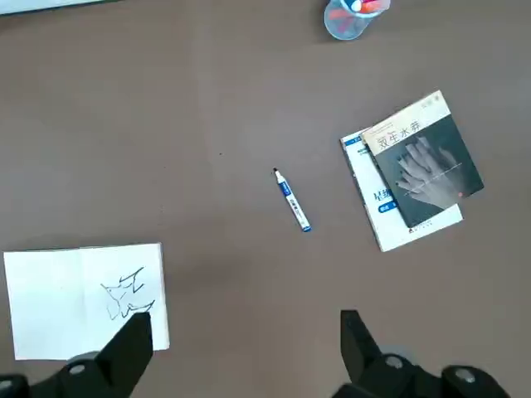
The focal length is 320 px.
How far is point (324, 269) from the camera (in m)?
0.636
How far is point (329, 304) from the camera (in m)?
0.641
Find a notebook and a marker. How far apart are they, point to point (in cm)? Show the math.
Notebook: pixel (82, 303), depth ≈ 60.4 cm
Marker: pixel (291, 201), depth ≈ 61.3 cm
Gap in the image plane ≈ 44.1 cm
Depth gap = 61.3 - 60.4 = 0.9 cm
Distance = √(gap in the image plane² + depth gap²) = √(44.1² + 0.9²) = 44.1 cm
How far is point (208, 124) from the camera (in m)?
0.606
